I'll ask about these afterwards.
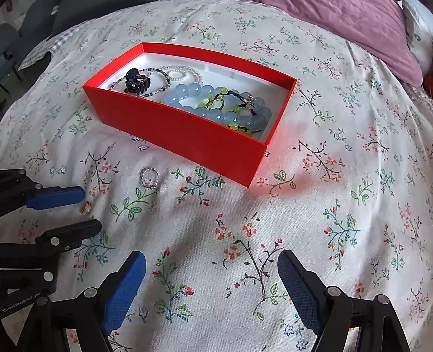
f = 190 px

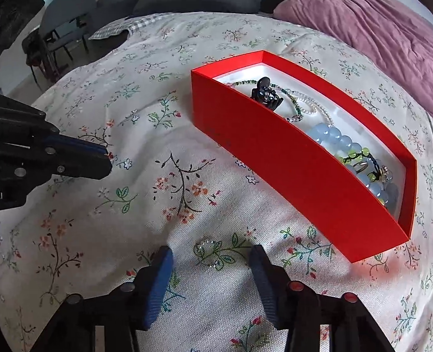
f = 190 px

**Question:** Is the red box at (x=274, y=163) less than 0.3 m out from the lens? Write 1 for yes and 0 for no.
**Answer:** 1

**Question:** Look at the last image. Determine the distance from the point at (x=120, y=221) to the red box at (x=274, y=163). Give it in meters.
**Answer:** 0.112 m

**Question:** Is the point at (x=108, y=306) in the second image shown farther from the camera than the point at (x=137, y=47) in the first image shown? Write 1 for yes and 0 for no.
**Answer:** 0

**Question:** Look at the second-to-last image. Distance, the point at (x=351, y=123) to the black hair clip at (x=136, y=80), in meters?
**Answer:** 0.247 m

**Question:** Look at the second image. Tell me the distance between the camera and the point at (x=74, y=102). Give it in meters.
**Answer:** 0.211 m

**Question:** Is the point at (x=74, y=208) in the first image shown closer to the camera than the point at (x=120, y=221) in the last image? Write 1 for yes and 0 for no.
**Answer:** 0

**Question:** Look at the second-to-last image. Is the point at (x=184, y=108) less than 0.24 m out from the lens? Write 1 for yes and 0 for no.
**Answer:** 1

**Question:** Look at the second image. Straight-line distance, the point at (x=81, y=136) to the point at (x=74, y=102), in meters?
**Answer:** 0.109 m

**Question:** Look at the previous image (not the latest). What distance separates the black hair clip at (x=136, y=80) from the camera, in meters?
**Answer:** 0.149 m

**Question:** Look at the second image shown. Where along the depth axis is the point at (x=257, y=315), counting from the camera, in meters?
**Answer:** 0.088 m

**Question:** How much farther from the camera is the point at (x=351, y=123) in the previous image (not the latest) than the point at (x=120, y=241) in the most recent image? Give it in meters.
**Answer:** 0.085 m

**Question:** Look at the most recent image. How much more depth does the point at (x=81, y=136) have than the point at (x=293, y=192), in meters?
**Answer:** 0.040 m

